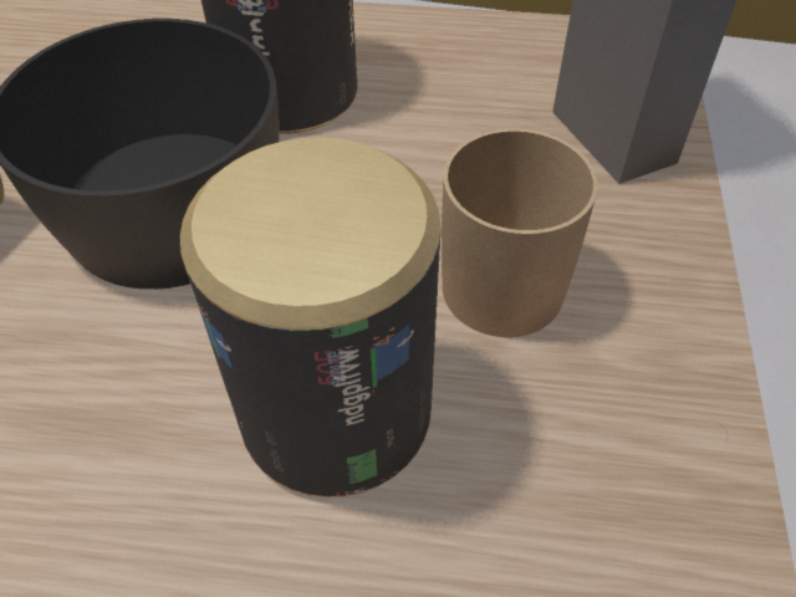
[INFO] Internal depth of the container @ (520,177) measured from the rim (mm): 62 mm
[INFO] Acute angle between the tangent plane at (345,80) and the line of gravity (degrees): 0°
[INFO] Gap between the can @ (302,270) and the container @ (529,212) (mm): 29 mm
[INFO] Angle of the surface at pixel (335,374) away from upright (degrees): 0°
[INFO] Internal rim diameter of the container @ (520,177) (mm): 54 mm
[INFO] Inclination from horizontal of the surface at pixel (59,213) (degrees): 85°
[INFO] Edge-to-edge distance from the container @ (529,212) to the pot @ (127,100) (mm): 76 mm
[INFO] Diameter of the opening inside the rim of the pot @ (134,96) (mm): 113 mm
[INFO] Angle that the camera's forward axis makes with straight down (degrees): 39°
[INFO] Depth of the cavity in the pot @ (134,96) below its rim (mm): 59 mm
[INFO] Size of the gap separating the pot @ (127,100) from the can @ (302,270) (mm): 45 mm
